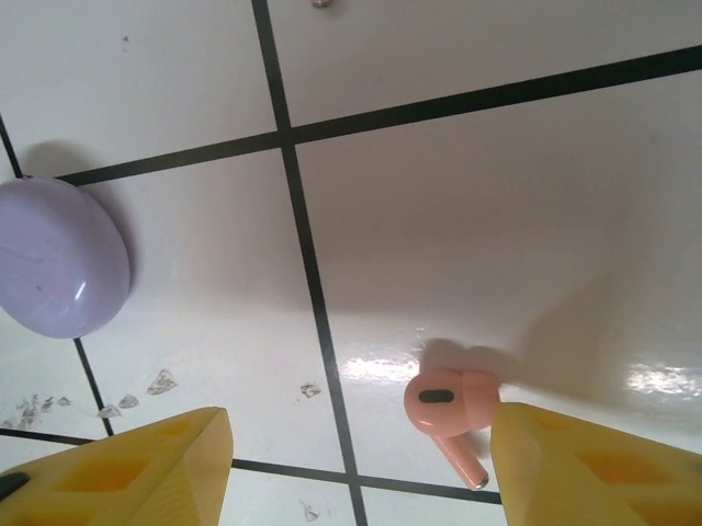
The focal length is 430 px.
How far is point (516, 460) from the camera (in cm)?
7.9
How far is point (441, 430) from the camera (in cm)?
10.6
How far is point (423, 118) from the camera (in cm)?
9.3
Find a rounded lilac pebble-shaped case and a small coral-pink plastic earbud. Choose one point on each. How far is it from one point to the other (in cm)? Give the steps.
Rounded lilac pebble-shaped case: pixel (55, 258), depth ≈ 12.2 cm
Small coral-pink plastic earbud: pixel (450, 408), depth ≈ 10.4 cm
Offset in the image plane ≈ 11.4 cm
Depth offset = 12.2 - 10.4 = 1.8 cm
Distance = sqrt(offset in the image plane^2 + depth offset^2) = sqrt(11.4^2 + 1.8^2) = 11.5 cm
